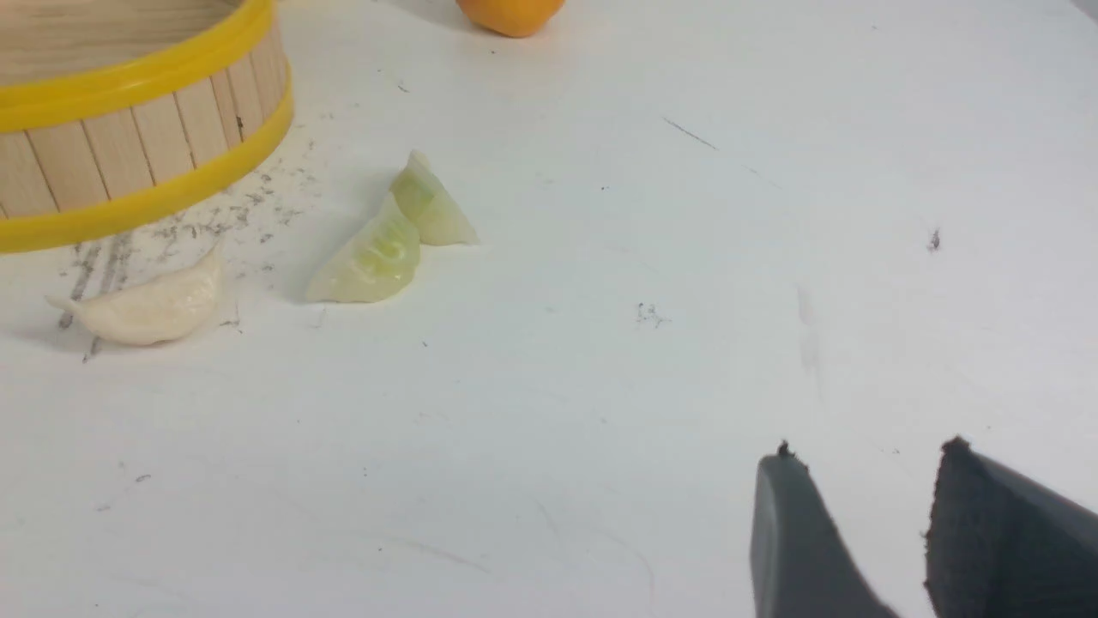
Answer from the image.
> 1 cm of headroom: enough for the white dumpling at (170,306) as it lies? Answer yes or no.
no
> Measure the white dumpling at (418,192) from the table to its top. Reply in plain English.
It's 2.4 cm tall.
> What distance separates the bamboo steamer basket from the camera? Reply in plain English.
Roughly 30.6 cm.
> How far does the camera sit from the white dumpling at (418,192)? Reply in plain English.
It's roughly 33.0 cm from the lens.
